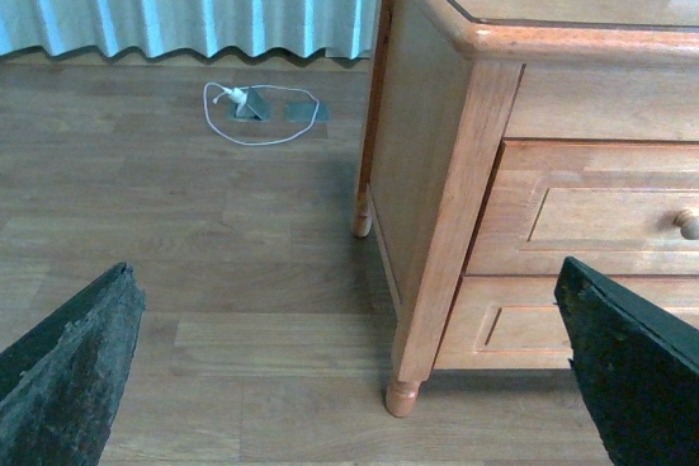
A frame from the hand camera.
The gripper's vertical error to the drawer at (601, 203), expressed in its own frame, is 165 mm down.
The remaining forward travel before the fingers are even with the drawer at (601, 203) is 291 mm.
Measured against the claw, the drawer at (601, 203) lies right.
